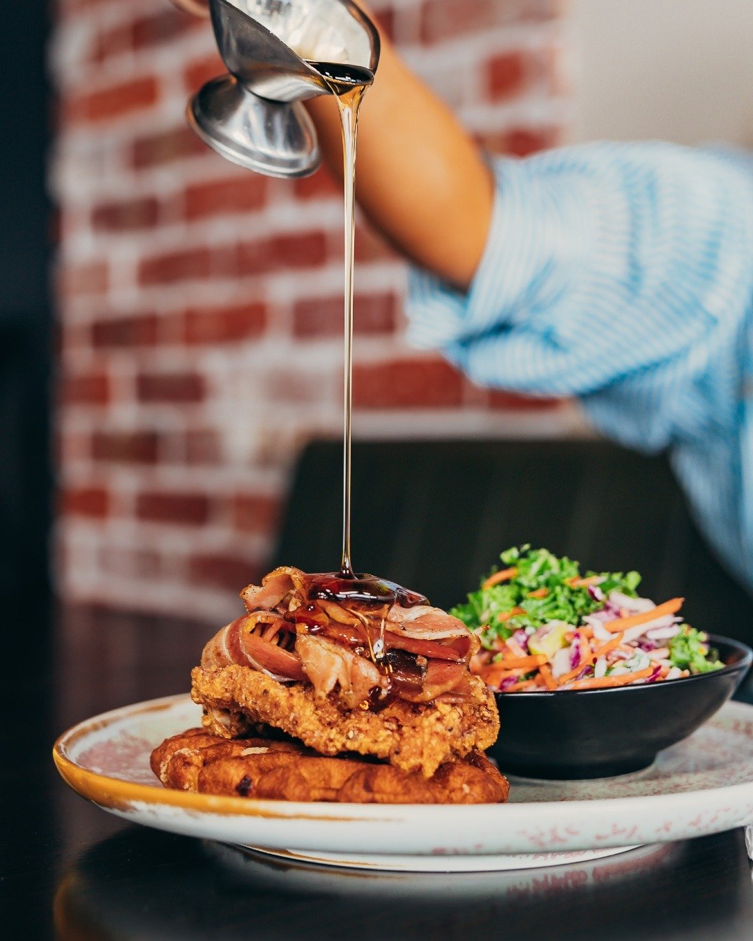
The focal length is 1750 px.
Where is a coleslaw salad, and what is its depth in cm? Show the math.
Pixel: (575, 628)
Edge pixels: (453, 609), (715, 652)
Apparent span = √((715 - 453)² + (652 - 609)²) = 266 px
Real span ≈ 12.3 cm
Distance = focal length · real span / apparent span = 1750 · 12.3 / 266 = 80.9 cm
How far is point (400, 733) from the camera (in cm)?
67.7
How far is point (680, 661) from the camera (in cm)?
80.4
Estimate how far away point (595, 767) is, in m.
0.752
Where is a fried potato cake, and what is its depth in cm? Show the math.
Pixel: (315, 774)
Edge pixels: (152, 760), (507, 788)
Apparent span = √((507 - 152)² + (788 - 760)²) = 356 px
Real span ≈ 13.6 cm
Distance = focal length · real span / apparent span = 1750 · 13.6 / 356 = 66.9 cm
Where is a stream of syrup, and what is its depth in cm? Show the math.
Pixel: (351, 585)
Edge pixels: (341, 67), (370, 707)
Apparent span = √((370 - 341)² + (707 - 67)²) = 641 px
Real span ≈ 25.9 cm
Distance = focal length · real span / apparent span = 1750 · 25.9 / 641 = 70.7 cm
